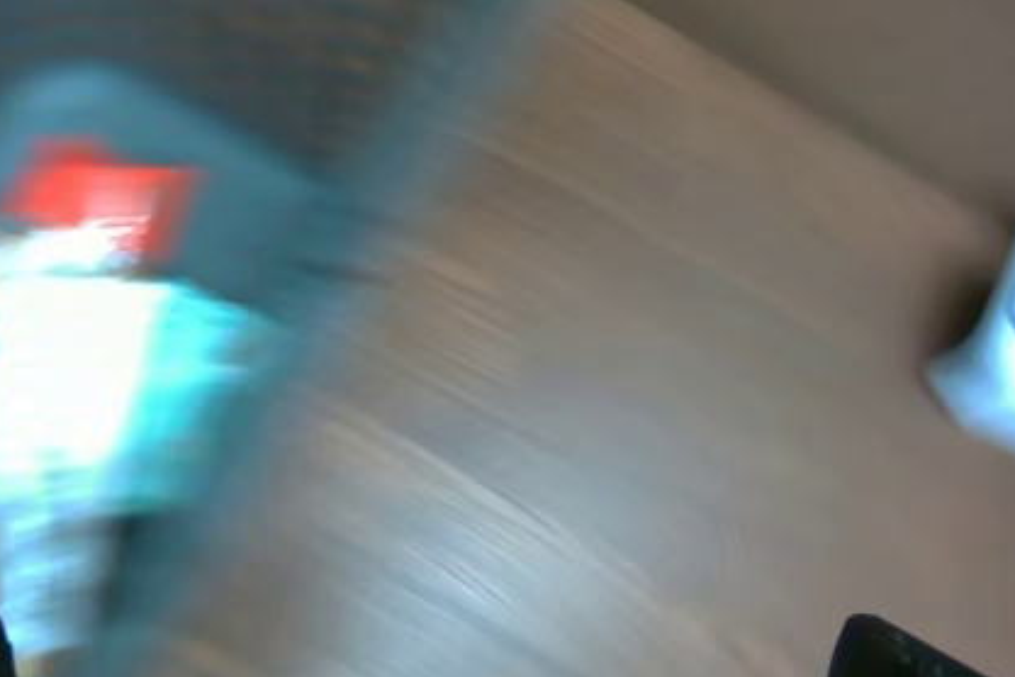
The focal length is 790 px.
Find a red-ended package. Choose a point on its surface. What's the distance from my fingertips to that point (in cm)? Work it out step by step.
Where the fingertips would meet: pixel (398, 660), depth: about 9.5 cm
Red-ended package: pixel (81, 191), depth: about 45.1 cm
Ahead = object depth - fingertip depth = 45.1 - 9.5 = 35.6 cm
Right of the fingertips: about -18.5 cm
Down from the fingertips: about -14.2 cm
Distance = sqrt(ahead^2 + right^2 + down^2) = sqrt(35.6^2 + (-18.5)^2 + (-14.2)^2) = 42.6 cm
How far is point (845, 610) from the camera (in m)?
0.509
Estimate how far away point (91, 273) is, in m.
0.435
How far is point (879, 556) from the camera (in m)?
0.521
